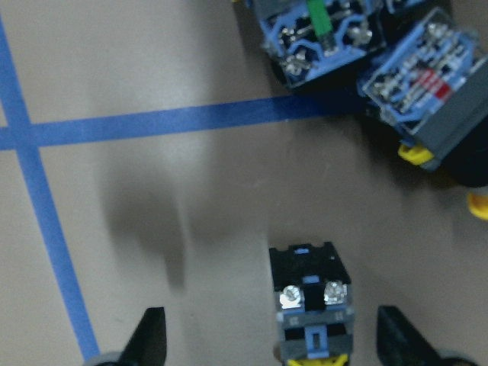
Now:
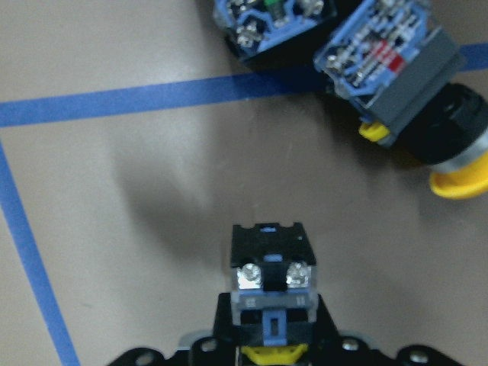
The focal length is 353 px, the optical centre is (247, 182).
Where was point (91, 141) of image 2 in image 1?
[131, 160]
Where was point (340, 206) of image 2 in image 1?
[374, 225]
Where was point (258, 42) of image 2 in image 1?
[306, 70]
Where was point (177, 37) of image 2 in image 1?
[219, 61]
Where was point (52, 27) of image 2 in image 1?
[98, 50]
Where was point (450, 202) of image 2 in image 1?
[486, 223]
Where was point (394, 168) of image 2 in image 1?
[429, 188]
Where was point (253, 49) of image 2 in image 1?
[301, 76]
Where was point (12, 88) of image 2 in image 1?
[56, 109]
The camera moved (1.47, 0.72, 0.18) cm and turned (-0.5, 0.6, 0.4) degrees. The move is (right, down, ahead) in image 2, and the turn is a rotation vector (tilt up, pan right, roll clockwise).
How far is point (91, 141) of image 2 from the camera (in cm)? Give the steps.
Match in image 1: (131, 160)
Lens distortion: small
Corrected for the turn = (131, 160) rotated by (0.5, -0.6, -0.4) degrees = (127, 158)
Shift in x = 127 - 91 = 36 px
Pixels from centre = 127 - 247 = -120 px
Depth = (focal length × move right - pixels from centre × move ahead) / shift = (353 × 1.47 - (-120) × 0.18) / 36 = (518.91 - (-21.6)) / 36 = 540.51 / 36 = 15.0 cm
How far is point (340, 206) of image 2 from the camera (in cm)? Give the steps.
Match in image 1: (374, 225)
Lens distortion: small
Corrected for the turn = (374, 225) rotated by (0.5, -0.6, -0.4) degrees = (370, 221)
Shift in x = 370 - 340 = 30 px
Pixels from centre = 370 - 247 = 123 px
Depth = (focal length × move right - pixels from centre × move ahead) / shift = (353 × 1.47 - 123 × 0.18) / 30 = (518.91 - 22.14) / 30 = 496.77 / 30 = 16.6 cm
